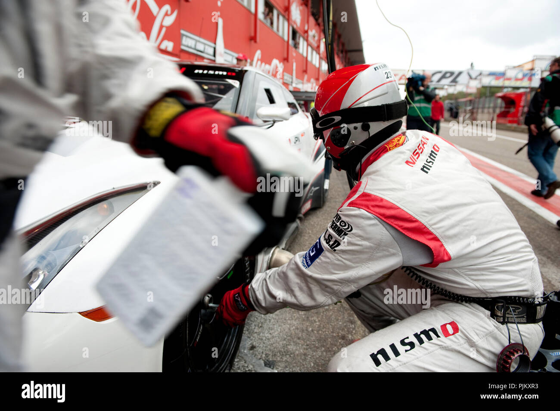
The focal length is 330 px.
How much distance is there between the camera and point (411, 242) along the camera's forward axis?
126 centimetres

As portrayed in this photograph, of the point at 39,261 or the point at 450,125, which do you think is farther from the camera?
the point at 450,125

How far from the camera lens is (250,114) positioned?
2.54 m

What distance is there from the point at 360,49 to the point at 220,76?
1146 inches

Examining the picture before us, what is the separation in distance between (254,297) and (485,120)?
29840 millimetres

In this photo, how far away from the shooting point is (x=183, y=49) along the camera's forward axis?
22.5ft

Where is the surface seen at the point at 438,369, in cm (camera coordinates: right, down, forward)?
(60, 62, 124)

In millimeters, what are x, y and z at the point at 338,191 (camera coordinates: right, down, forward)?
(941, -222, 5297)

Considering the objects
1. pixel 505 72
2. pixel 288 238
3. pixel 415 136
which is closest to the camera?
pixel 415 136

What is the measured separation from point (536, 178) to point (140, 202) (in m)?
7.30

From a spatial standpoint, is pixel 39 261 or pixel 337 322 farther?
pixel 337 322

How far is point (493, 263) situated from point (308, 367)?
1.12m

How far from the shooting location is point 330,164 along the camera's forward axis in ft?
15.9

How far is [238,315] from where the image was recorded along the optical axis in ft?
4.91

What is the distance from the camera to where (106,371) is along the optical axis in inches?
39.3

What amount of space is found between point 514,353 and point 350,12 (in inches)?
899

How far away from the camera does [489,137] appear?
1470 centimetres

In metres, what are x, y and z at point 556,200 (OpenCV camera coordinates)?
(4.17, -0.08, 4.95)

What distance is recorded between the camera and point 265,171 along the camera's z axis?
540 millimetres

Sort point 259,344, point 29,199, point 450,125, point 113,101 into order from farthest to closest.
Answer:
point 450,125, point 259,344, point 29,199, point 113,101

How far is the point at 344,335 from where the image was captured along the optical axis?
211 centimetres

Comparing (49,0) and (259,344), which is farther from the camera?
(259,344)

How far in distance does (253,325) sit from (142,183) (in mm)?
1283
